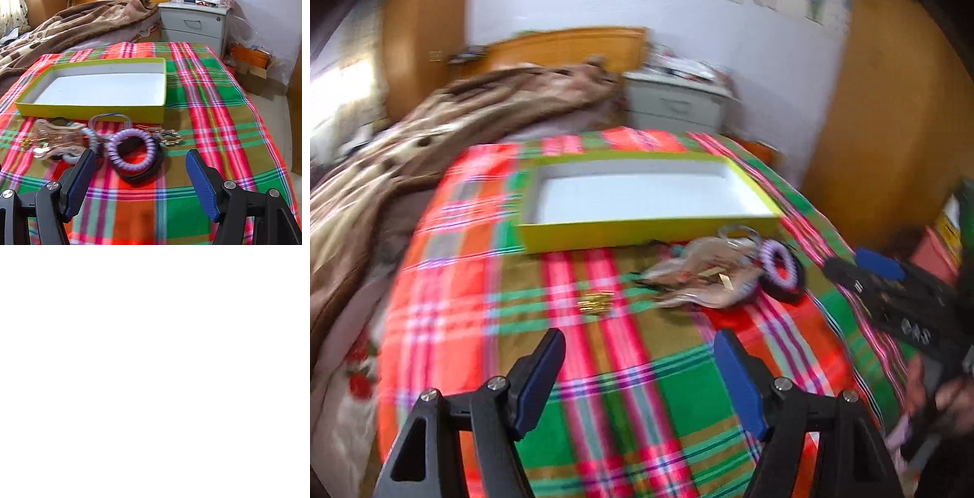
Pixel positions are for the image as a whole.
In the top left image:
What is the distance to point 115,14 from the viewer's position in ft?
3.172

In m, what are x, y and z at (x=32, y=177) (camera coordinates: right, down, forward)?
(-0.155, 0.077, 0.170)

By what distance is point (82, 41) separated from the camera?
0.605 meters

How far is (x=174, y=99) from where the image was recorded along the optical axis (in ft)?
0.898

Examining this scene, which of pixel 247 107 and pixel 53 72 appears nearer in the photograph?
pixel 247 107

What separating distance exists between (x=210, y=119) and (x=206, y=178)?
0.169 meters

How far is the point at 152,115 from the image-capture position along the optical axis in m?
0.224

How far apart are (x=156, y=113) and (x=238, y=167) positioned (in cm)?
12.9

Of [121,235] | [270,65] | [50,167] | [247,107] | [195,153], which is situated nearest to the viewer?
[195,153]

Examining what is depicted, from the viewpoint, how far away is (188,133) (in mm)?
224

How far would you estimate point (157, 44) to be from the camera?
44.7 centimetres

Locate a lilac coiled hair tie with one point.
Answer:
(133, 149)

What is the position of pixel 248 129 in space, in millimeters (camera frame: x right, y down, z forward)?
(148, 12, 220)

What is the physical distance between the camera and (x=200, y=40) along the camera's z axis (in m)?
0.846

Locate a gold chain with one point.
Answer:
[170, 138]

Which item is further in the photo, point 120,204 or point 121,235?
point 120,204

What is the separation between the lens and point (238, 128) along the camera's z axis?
223 millimetres

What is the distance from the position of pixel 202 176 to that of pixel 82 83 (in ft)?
1.016

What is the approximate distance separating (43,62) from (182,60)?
43.2 centimetres
